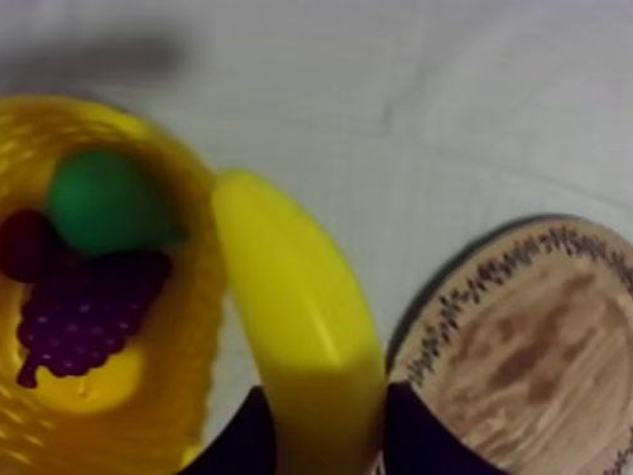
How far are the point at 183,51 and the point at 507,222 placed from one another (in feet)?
0.942

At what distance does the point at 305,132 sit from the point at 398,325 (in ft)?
0.536

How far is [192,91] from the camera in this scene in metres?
0.337

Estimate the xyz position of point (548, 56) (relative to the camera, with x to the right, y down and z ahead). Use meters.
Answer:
(0.204, -0.160, 0.374)

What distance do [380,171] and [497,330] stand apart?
0.160m

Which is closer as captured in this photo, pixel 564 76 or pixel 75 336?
pixel 75 336

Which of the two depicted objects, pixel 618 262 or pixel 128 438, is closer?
pixel 128 438

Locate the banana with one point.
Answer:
(298,316)

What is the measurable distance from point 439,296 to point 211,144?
202mm

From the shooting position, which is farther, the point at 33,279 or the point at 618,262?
the point at 618,262

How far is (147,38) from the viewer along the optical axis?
12.91 inches

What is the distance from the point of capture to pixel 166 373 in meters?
0.317

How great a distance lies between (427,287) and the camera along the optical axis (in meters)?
0.374

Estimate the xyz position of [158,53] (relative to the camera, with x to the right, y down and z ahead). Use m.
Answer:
(-0.117, -0.136, 0.330)

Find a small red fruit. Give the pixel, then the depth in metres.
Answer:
[20, 241], 0.286 metres

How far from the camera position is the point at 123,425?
30.9 cm

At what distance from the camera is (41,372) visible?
1.017 feet

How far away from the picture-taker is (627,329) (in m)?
0.394

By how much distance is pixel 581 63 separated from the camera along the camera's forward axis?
14.93 inches

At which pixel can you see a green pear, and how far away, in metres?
[102,202], 0.286 metres
